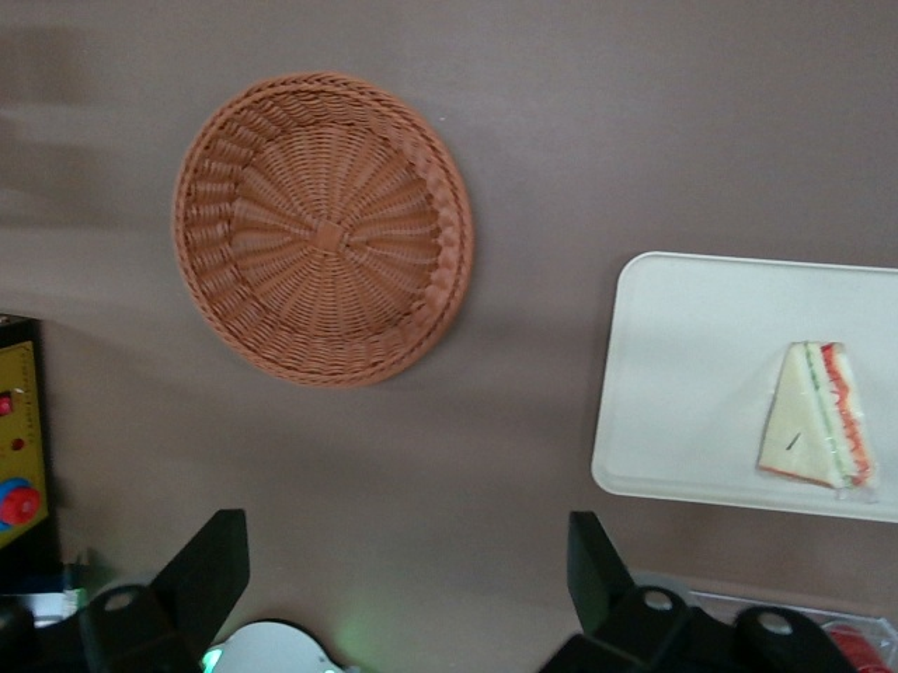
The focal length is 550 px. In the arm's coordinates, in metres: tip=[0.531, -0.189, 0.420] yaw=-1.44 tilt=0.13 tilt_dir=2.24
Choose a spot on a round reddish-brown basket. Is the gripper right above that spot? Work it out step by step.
Round reddish-brown basket: at (322, 230)
Where the gripper would land: (482, 302)
Gap right in the picture: about -0.161 m
Gap up in the picture: about 0.075 m
Picture right, in the arm's axes = (cos(yaw), sin(yaw)) = (cos(-1.44), sin(-1.44)) = (0.130, -0.991)
Picture up, in the arm's axes = (-sin(yaw), cos(yaw)) = (0.991, 0.130)
Move = gap right * picture right + gap up * picture up = -0.161 * (0.130, -0.991) + 0.075 * (0.991, 0.130) = (0.053, 0.169) m
New position = tip + move = (0.531, -0.189) + (0.053, 0.169) = (0.584, -0.020) m
Length of the move = sqrt(0.053^2 + 0.169^2) = 0.177 m
Lined up (within 0.02 m)? 0.177 >= 0.02, so no
